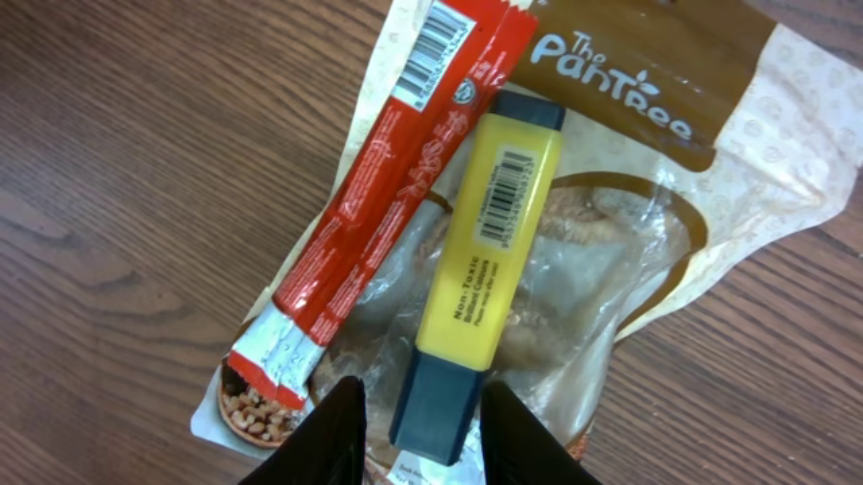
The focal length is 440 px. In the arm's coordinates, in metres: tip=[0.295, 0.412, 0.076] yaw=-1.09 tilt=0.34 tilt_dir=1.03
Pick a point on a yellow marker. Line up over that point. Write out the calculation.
Yellow marker: at (517, 150)
Where the gripper would land: (449, 343)
Error right in the image ≈ 0.018 m
Error up in the image ≈ 0.056 m
Image right, in the arm's axes = (cos(yaw), sin(yaw)) = (cos(-1.09), sin(-1.09)) = (0.462, -0.887)
Image up, in the arm's axes = (-sin(yaw), cos(yaw)) = (0.887, 0.462)
Move = error right · image right + error up · image up = 0.018 · (0.462, -0.887) + 0.056 · (0.887, 0.462) = (0.058, 0.010) m
Target = tip + move = (0.295, 0.412) + (0.058, 0.010) = (0.353, 0.422) m
Length of the move = √(0.058² + 0.010²) = 0.059 m
Lined up before moving (within 0.02 m)? 0.059 ≥ 0.02, so no
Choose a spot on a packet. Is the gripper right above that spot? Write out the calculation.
Packet: at (711, 159)
Where the gripper would land: (449, 343)
Error right in the image ≈ 0.074 m
Error up in the image ≈ 0.054 m
Image right, in the arm's axes = (cos(yaw), sin(yaw)) = (cos(-1.09), sin(-1.09)) = (0.462, -0.887)
Image up, in the arm's axes = (-sin(yaw), cos(yaw)) = (0.887, 0.462)
Move = error right · image right + error up · image up = 0.074 · (0.462, -0.887) + 0.054 · (0.887, 0.462) = (0.082, -0.041) m
Target = tip + move = (0.295, 0.412) + (0.082, -0.041) = (0.377, 0.371) m
Length of the move = √(0.082² + (-0.041)²) = 0.092 m
Lined up (within 0.02 m)? 0.092 ≥ 0.02, so no
